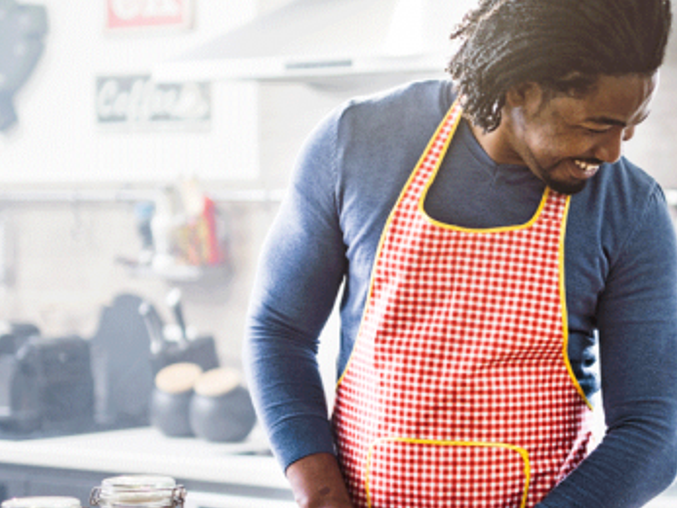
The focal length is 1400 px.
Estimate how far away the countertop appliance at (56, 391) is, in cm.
389.8
